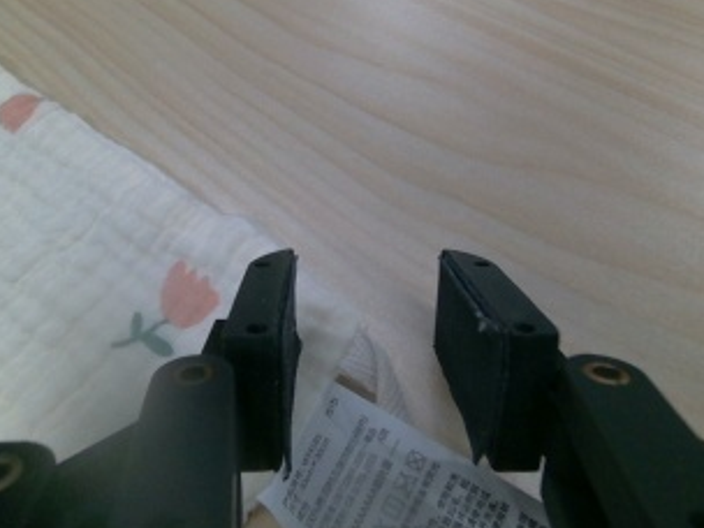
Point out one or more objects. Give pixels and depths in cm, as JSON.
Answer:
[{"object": "white printed care label", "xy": [401, 475], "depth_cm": 10.5}]

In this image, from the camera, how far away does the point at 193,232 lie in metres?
0.137

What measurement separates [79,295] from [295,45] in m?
0.105

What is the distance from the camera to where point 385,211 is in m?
0.136

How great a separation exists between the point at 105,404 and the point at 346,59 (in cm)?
12.4

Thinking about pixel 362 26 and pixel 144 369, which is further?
pixel 362 26

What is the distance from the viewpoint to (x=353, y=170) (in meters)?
0.143

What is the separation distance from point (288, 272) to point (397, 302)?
4.1cm

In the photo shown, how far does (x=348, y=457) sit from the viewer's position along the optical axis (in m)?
0.105

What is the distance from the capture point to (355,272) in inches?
5.05

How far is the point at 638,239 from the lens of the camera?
0.418ft

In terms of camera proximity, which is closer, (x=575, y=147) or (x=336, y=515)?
(x=336, y=515)

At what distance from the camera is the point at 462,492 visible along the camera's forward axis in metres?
0.101

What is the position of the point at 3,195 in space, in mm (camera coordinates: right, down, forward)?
(-107, -21, 148)

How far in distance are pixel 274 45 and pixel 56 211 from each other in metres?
0.088

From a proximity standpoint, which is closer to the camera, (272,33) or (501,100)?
(501,100)

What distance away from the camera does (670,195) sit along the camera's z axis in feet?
0.434

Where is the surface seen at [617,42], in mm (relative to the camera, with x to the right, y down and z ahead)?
(81, -68, 157)
